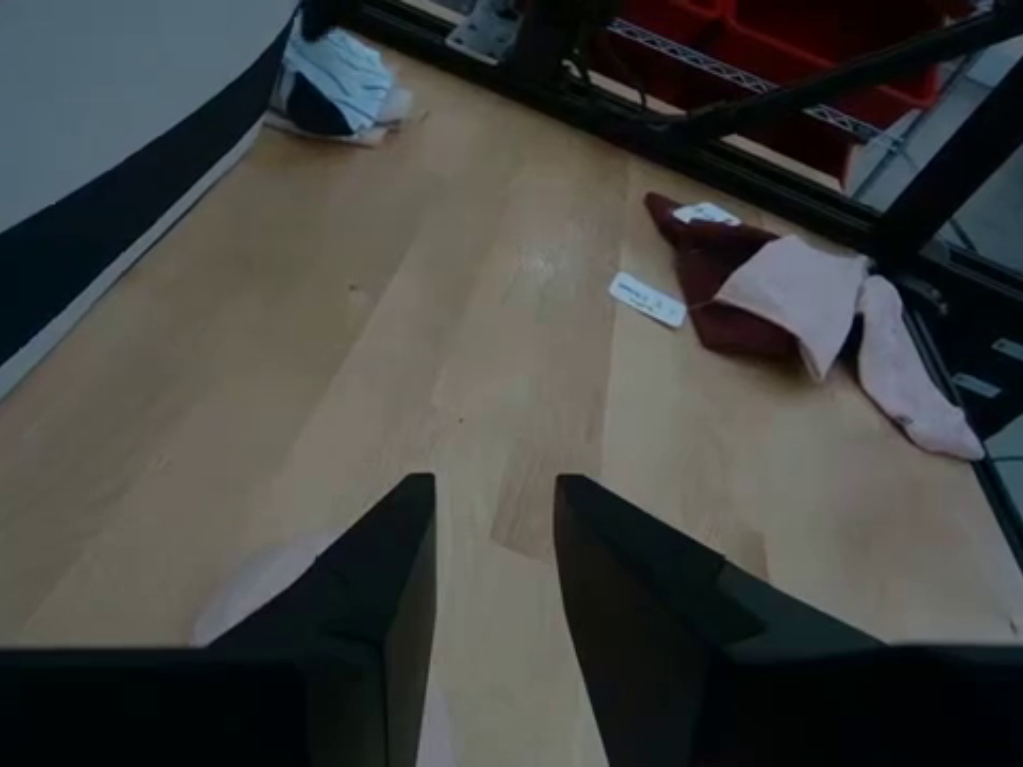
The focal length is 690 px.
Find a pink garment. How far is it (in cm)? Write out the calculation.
Position in the image: (806, 288)
Edges: (756, 253), (964, 416)
Size in pixels = sqrt((964 - 756)^2 + (416 - 253)^2) = 264 px
Actual size ≈ 17.3 cm
Distance from the camera = focal length * actual size / size in pixels = 690 * 17.3 / 264 = 45.2 cm
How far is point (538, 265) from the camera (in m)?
0.43
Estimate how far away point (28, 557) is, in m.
0.21
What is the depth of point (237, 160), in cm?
39.3
